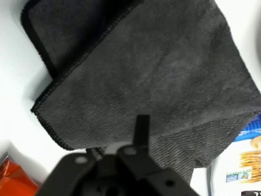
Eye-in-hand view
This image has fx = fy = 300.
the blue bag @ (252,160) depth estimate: 26.8 cm
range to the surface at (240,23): 23.5 cm
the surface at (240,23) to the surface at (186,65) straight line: 5.6 cm
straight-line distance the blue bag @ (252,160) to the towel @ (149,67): 13.1 cm
